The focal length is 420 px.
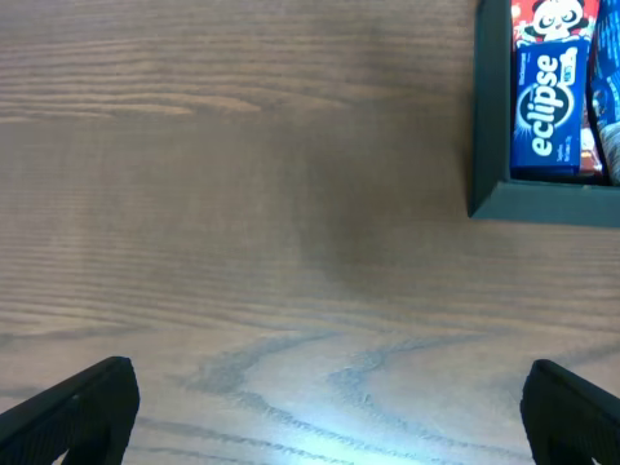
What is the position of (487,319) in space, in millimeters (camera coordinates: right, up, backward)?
(125, -61, -290)

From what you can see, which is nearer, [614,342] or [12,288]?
[614,342]

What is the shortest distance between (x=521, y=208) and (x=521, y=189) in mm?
40

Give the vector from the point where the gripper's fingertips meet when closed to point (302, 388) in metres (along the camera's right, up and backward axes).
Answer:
(-0.008, -0.077, -0.204)

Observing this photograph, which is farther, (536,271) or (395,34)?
(395,34)

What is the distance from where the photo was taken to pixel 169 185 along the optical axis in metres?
0.351

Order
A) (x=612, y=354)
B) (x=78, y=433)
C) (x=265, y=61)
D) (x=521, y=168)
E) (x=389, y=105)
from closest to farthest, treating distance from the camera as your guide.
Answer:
(x=78, y=433)
(x=521, y=168)
(x=612, y=354)
(x=389, y=105)
(x=265, y=61)

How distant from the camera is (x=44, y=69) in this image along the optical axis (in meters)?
0.400

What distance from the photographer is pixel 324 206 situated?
0.327 metres

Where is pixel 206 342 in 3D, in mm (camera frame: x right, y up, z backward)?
(-78, -83, -317)

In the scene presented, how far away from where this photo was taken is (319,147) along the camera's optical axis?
33.9 centimetres

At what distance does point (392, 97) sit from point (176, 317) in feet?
0.799

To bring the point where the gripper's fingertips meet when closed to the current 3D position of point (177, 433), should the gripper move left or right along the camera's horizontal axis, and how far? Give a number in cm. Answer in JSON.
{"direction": "left", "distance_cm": 9.8}

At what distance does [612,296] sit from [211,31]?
38.8 cm

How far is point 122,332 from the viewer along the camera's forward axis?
12.94 inches

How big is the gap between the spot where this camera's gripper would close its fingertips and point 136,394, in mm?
45

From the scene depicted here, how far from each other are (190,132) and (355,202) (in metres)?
0.154

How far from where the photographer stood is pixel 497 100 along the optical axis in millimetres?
254

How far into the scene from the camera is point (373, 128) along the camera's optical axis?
335mm

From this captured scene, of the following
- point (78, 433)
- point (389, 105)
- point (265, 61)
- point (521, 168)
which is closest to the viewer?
point (78, 433)

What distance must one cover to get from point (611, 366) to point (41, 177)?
46.7 centimetres

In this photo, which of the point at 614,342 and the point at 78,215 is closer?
the point at 614,342

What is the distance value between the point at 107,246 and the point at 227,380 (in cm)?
14.8

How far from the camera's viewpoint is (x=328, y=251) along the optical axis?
31.8 cm

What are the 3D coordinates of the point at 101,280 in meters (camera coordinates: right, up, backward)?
(-0.167, -0.039, -0.341)

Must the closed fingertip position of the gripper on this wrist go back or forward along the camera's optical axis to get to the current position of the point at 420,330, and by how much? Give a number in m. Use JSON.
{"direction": "forward", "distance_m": 0.200}

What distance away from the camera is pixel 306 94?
35.2 centimetres
